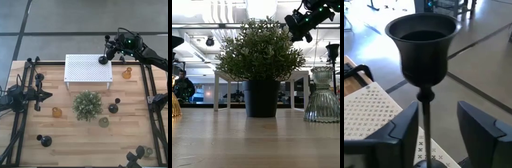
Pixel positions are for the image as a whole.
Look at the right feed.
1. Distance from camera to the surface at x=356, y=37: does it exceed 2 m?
Yes.
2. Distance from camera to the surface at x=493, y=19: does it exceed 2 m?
Yes.
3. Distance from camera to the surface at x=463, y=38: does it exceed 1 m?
Yes.
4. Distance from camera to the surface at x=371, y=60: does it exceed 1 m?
Yes.
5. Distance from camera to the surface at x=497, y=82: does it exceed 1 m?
Yes.
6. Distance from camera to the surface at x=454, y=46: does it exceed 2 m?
Yes.
